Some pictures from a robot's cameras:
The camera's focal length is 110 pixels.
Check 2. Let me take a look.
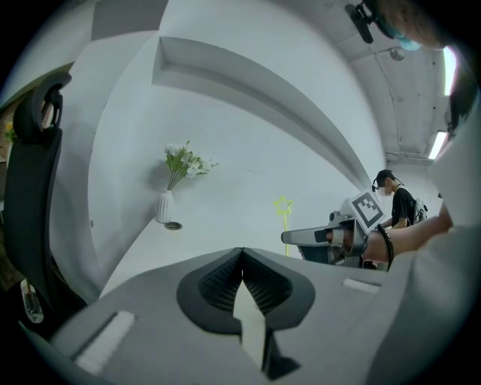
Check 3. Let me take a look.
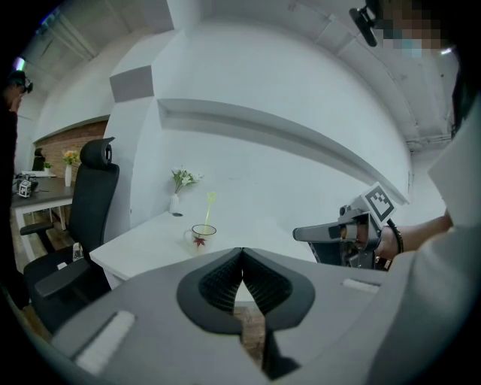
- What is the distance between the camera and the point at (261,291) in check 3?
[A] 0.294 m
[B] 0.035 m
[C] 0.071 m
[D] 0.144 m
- C
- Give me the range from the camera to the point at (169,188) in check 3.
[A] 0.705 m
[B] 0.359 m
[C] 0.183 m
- A
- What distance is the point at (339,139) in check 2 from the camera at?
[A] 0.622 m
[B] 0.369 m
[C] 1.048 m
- A
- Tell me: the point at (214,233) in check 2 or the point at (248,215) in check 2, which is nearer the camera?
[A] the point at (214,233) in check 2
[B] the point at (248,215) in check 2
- A
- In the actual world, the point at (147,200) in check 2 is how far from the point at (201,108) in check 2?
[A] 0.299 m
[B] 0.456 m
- B
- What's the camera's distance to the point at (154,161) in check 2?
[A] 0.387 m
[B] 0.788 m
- A
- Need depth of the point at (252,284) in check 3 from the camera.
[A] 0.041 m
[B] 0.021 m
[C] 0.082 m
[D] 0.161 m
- C
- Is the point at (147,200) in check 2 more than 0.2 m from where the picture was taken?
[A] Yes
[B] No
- A
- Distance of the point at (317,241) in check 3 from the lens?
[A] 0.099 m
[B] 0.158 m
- B
